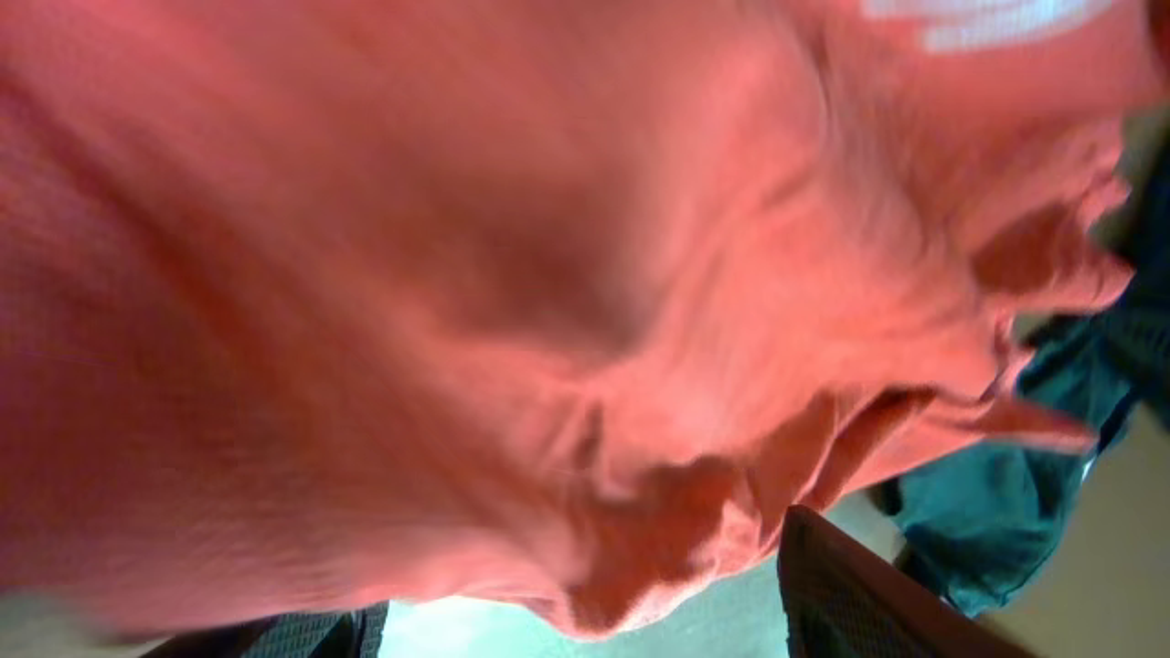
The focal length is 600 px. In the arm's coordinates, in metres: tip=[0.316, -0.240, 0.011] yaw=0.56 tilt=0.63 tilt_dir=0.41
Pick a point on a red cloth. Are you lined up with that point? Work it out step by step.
Red cloth: at (547, 275)
Going straight down, the gripper lands at: (503, 450)
Gap right in the picture: about 0.012 m
Gap up in the picture: about 0.033 m
Picture right, in the arm's axes = (cos(yaw), sin(yaw)) = (cos(0.56), sin(0.56)) = (0.847, 0.531)
Picture up, in the arm's axes = (-sin(yaw), cos(yaw)) = (-0.531, 0.847)
Move = gap right * picture right + gap up * picture up = 0.012 * (0.847, 0.531) + 0.033 * (-0.531, 0.847) = (-0.007, 0.034) m
New position = tip + move = (0.316, -0.240) + (-0.007, 0.034) = (0.309, -0.206) m
Length of the move = sqrt((-0.007)^2 + 0.034^2) = 0.035 m
Lined up (within 0.02 m)? 0.035 >= 0.02, so no
